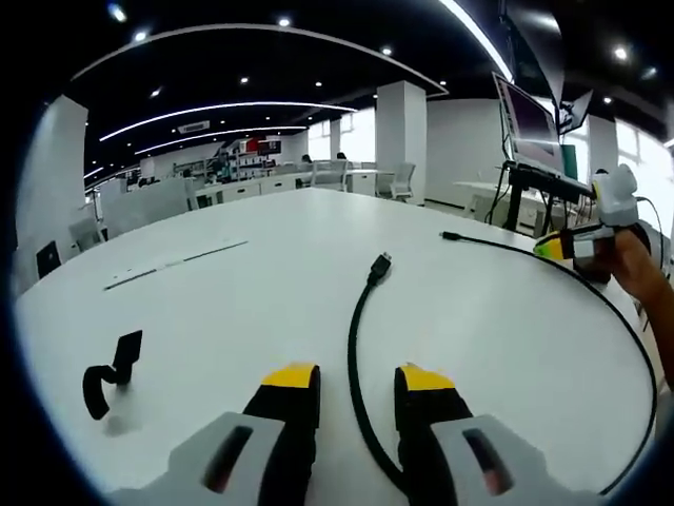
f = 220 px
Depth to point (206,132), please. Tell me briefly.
Judging by eye, point (206,132) is 455.3 centimetres from the camera.
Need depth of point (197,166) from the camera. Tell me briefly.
The depth of point (197,166) is 470.3 centimetres.
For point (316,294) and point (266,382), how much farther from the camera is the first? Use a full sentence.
Seen from the camera, point (316,294) lies further off than point (266,382) by about 11.9 centimetres.
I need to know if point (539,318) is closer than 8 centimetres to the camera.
nope
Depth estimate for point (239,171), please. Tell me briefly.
Judging by eye, point (239,171) is 483.0 centimetres from the camera.
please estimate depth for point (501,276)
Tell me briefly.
The distance between the lens and point (501,276) is 22.3 centimetres.
